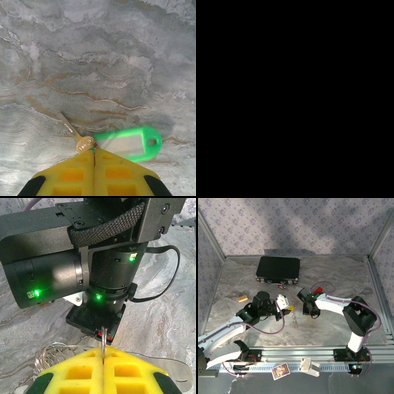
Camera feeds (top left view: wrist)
Question: In gripper-forward terms, how far away is the green key @ (133, 143) from the tips? Give it in centimeters. Tell me briefly.
Answer: 0.9 cm along the approach axis.

Question: Is the green key @ (133, 143) to the gripper's left or to its right? Tell me briefly.
Answer: Right, as far as I can tell.

